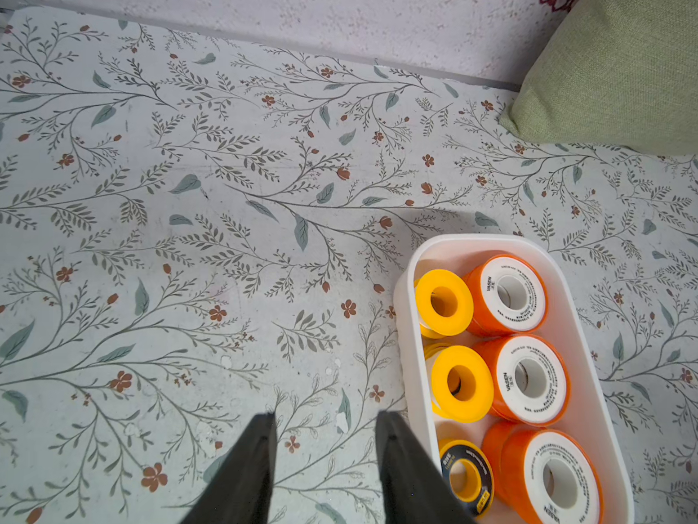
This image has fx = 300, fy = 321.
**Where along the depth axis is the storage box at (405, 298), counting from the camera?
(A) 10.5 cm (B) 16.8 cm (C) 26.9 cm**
C

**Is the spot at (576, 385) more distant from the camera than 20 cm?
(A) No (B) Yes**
B

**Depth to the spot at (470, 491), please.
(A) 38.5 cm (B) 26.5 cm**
B

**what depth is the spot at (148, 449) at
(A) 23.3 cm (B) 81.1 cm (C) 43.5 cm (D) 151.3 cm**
A

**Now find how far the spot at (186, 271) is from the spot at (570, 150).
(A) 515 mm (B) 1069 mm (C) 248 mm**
A

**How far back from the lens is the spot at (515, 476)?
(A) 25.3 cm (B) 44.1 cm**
A

